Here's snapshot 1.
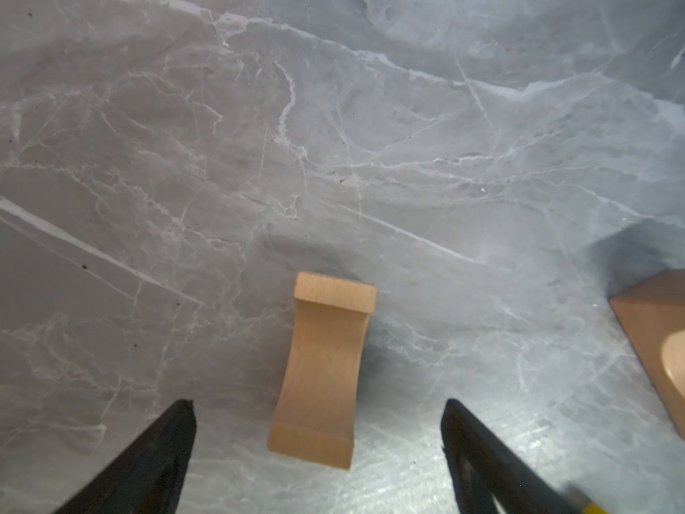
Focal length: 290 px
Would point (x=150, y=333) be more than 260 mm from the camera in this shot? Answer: No.
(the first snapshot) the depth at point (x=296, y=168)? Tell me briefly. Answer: Close to 137 mm.
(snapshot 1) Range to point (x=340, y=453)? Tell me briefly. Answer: Estimated at 99 mm.
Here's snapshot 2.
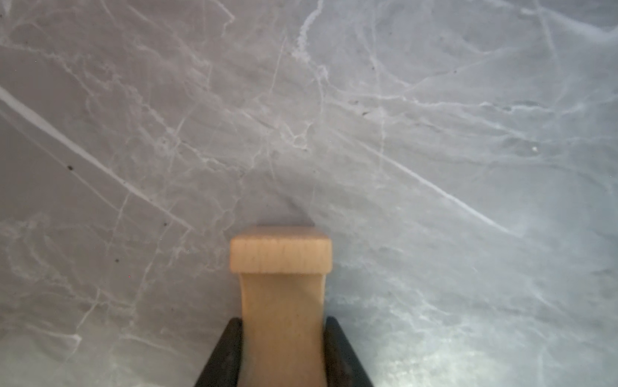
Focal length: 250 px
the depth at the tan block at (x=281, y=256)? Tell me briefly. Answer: 70 mm from the camera.
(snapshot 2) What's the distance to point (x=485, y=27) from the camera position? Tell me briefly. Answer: Roughly 105 mm from the viewpoint.
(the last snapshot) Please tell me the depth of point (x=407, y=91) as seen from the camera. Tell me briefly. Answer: Estimated at 105 mm.
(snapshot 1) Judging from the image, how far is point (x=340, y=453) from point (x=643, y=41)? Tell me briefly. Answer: 214 mm or so.
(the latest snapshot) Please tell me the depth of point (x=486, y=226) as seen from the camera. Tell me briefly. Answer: Looks like 105 mm.
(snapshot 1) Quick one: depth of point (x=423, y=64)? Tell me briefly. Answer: Depth: 143 mm.
